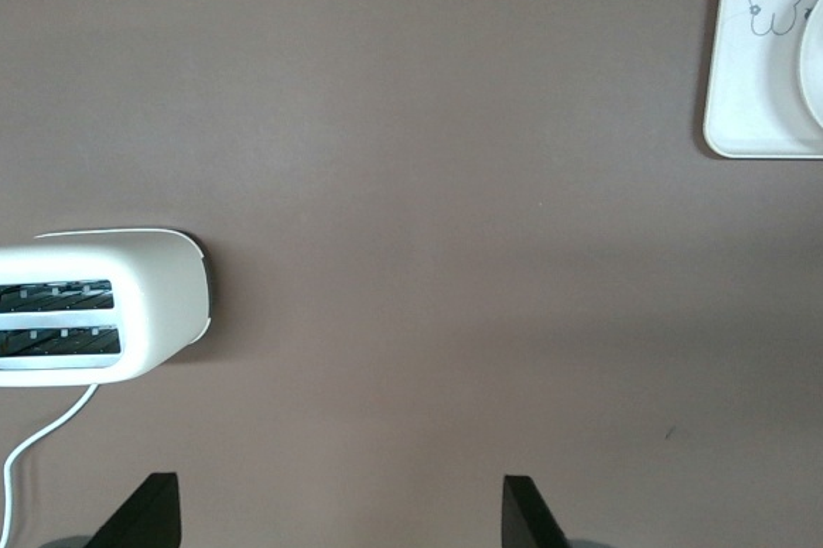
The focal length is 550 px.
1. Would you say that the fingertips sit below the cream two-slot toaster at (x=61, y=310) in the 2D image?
Yes.
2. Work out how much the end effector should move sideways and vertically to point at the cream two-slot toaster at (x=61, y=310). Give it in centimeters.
Move 28.2 cm left and 2.4 cm up to align with the cream two-slot toaster at (x=61, y=310).
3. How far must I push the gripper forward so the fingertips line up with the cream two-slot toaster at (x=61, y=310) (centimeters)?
Around 34.6 cm forward.
